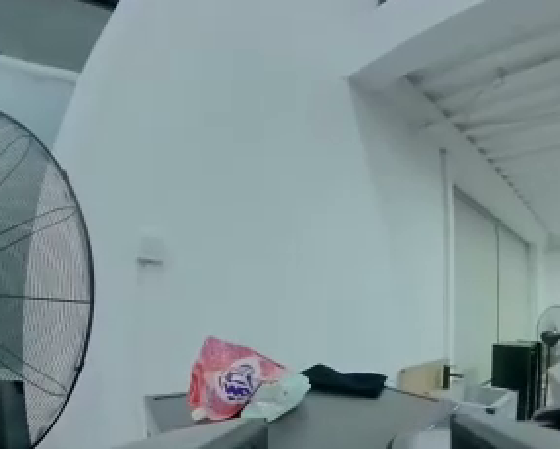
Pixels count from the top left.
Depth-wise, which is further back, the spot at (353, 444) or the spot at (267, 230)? spot at (267, 230)
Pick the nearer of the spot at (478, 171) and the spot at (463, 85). spot at (463, 85)
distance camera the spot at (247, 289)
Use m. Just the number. 1.18
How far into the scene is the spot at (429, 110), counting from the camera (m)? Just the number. 2.06
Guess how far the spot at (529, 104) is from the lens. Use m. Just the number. 1.73
